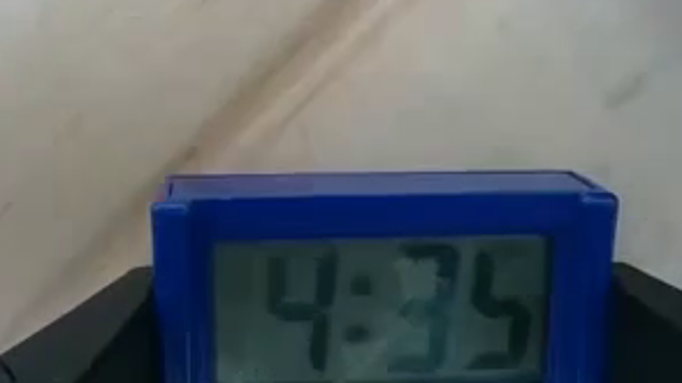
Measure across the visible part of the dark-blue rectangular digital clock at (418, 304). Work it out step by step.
Actual size ≈ 5.6 cm
Endpoints: (159, 314), (604, 298)
Size in the image = √((604 - 159)² + (314 - 298)²) = 445 px
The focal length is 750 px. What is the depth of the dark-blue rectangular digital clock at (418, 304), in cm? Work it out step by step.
Depth = focal length × actual size / size in the image = 750 × 5.6 / 445 = 9.4 cm
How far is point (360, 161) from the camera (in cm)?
11.4
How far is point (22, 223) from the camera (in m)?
0.113
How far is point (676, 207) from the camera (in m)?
0.119
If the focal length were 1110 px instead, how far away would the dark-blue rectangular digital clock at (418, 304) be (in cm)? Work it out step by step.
Depth = focal length × actual size / size in the image = 1110 × 5.6 / 445 = 14.0 cm
